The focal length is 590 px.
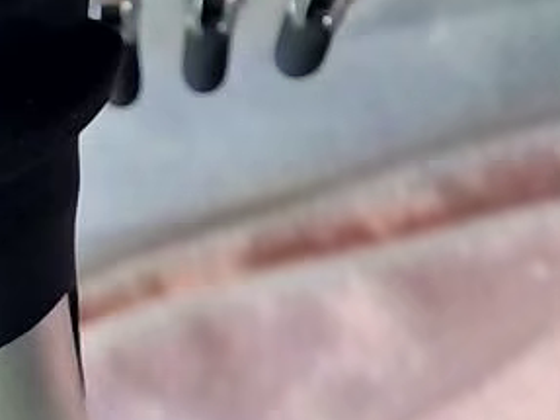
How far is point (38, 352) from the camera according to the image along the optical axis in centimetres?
7.8

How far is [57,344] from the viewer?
0.08 metres

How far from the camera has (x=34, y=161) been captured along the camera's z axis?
0.197ft

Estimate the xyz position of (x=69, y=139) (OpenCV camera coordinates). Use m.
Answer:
(-0.024, -0.008, 0.064)

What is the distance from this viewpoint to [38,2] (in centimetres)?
5.3

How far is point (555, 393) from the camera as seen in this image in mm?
262

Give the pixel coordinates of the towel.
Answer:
(453, 403)

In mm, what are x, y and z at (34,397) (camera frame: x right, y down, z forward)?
(-35, 27, 83)

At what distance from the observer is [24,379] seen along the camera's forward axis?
0.08m

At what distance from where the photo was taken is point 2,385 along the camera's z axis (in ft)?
0.25

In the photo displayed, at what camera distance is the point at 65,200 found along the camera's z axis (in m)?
0.07
